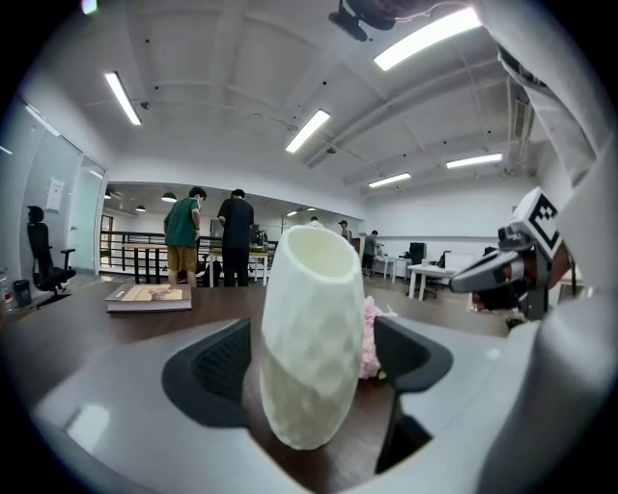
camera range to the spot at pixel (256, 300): 0.44 m
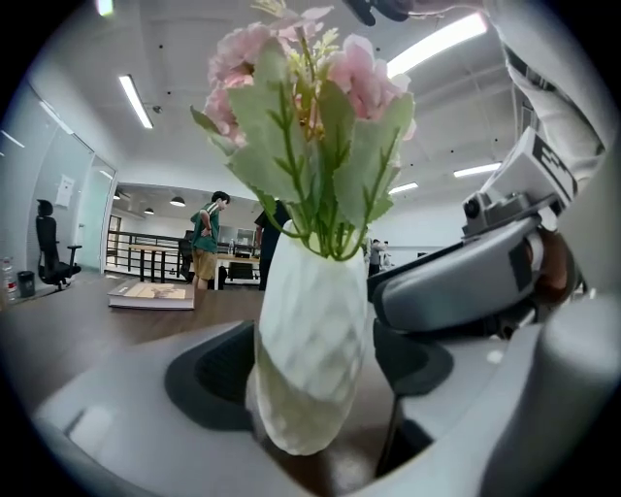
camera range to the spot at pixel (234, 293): 0.50 m
